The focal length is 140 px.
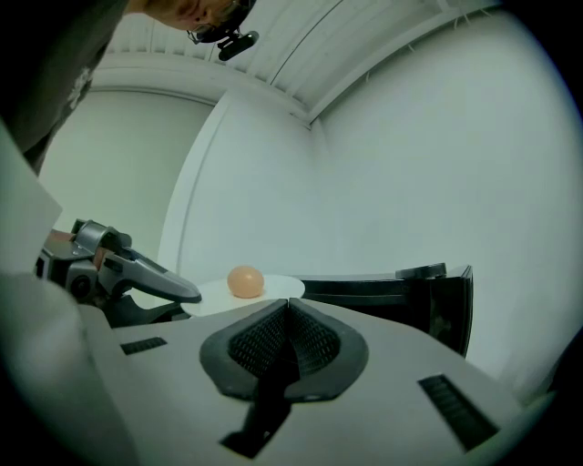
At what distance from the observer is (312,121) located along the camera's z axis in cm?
141.3

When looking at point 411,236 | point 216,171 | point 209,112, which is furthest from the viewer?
point 209,112

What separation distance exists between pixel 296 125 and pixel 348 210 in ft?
3.840

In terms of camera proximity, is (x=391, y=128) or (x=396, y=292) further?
(x=391, y=128)

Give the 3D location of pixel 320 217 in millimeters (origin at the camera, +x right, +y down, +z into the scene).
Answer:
(257, -113, 1141)

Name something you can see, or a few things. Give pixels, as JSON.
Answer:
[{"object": "plate", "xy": [273, 288]}]

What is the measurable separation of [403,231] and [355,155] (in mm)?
682

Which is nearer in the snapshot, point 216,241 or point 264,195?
point 216,241

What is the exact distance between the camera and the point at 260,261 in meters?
0.815

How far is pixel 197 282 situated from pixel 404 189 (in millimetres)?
1251

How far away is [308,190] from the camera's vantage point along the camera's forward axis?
114.8 centimetres

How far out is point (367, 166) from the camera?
2.815 feet

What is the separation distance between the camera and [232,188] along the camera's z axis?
2.739 feet

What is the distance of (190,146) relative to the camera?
2.841 ft

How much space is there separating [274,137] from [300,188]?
55.3cm

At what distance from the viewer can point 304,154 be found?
1.260 metres

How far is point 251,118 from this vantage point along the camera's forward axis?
1.049 m

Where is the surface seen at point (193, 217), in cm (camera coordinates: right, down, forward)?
(-53.4, -7.5, 68.0)
